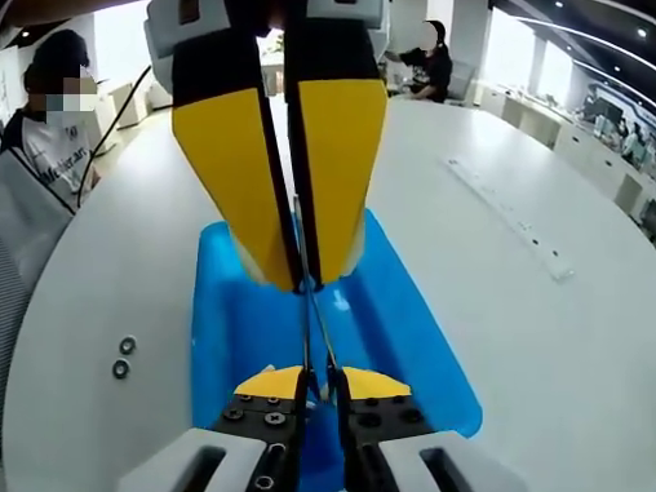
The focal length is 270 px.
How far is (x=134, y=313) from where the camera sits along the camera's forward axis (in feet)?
0.57

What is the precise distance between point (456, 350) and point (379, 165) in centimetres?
27.9

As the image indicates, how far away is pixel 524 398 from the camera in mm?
136

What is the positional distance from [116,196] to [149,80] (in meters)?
4.69

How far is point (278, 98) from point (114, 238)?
61.1 centimetres

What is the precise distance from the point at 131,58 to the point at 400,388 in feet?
15.82

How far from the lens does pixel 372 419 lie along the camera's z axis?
7.0cm

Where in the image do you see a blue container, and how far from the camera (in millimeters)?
(407, 319), 150 millimeters

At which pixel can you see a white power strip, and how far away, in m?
(517, 221), 0.296 m

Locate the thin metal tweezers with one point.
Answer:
[327, 341]

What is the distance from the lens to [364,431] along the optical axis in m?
0.06

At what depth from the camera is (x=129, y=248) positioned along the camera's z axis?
22.7 centimetres

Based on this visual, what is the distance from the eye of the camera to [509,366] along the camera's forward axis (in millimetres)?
157

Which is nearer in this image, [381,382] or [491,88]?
[381,382]

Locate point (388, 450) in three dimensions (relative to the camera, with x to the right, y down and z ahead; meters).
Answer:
(0.015, 0.051, 0.053)

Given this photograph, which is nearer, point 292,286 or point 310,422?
point 292,286

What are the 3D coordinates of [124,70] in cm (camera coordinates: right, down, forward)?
(-302.9, -263.3, 257.4)

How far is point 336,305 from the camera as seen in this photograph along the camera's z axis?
7.70 inches

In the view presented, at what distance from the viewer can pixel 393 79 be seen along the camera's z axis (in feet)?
9.61

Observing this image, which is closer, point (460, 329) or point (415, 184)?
point (460, 329)
